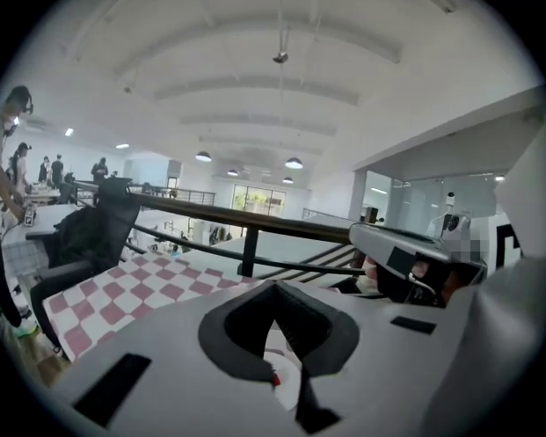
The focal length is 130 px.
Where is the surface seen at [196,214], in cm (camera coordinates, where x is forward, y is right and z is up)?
(60.7, -38.0, 2.1)

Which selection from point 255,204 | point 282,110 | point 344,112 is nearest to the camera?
point 344,112

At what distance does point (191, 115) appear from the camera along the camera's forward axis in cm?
298.8

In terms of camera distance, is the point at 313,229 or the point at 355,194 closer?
the point at 313,229

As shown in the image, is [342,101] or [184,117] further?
[184,117]

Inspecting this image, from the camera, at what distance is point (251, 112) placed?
2984mm

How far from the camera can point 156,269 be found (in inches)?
17.20

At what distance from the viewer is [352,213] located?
9.374 ft

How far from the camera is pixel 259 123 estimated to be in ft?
11.303

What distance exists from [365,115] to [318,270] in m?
3.306

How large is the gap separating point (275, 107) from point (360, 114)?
202.7 cm

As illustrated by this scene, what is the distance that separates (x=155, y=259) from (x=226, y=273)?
357mm

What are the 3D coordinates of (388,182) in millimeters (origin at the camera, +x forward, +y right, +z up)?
(2955, 3202, 992)

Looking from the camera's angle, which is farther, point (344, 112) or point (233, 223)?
point (344, 112)

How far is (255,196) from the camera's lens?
5423mm

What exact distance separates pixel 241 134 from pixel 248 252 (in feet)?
15.398

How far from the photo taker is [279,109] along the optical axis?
2809 mm

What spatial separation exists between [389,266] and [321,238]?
52.4 centimetres

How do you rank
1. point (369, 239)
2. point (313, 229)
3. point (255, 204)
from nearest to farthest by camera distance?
point (369, 239) < point (313, 229) < point (255, 204)

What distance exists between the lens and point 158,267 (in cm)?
45.1

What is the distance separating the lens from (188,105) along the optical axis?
101.53 inches

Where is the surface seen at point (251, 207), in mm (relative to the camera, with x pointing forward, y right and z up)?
(5444, -874, 475)

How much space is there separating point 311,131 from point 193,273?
4378mm
